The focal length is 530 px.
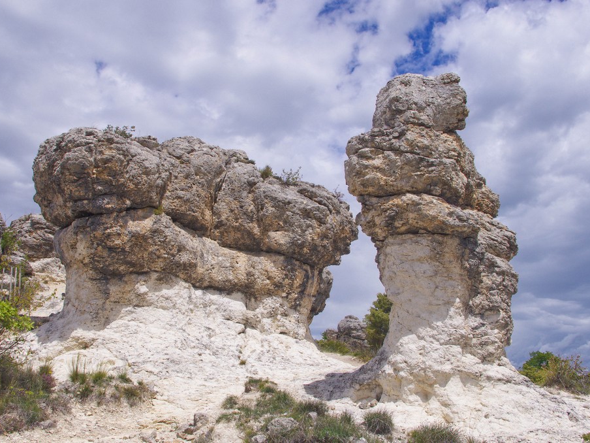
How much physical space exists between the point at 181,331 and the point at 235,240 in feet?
10.7

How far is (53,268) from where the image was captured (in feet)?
60.5

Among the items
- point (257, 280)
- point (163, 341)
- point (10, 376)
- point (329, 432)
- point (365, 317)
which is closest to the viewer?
point (329, 432)

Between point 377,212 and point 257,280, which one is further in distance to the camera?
point 257,280

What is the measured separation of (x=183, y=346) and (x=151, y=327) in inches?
36.8

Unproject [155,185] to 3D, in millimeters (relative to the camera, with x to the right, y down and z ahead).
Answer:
(-3488, -902, 13172)

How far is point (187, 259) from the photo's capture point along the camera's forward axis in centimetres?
1382

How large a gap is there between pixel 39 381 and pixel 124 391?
156cm

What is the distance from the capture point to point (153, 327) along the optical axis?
42.0ft

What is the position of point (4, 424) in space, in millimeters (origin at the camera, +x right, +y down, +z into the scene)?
(-4629, 3226, 8363)

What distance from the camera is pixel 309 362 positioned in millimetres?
13692

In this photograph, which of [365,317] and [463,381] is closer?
[463,381]

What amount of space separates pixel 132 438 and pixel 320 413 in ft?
10.5

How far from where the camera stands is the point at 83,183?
12464 mm

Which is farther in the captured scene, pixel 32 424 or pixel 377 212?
pixel 377 212

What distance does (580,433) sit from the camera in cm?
803

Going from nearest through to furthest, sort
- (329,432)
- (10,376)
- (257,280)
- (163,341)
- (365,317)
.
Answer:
(329,432) < (10,376) < (163,341) < (257,280) < (365,317)

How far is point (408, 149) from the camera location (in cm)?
1024

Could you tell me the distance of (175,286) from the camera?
44.8 feet

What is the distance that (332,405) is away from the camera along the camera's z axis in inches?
384

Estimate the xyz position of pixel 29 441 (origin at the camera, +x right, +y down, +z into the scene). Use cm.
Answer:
(-415, 343, 821)

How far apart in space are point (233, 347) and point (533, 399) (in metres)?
7.18

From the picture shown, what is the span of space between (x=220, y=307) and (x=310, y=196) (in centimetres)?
439
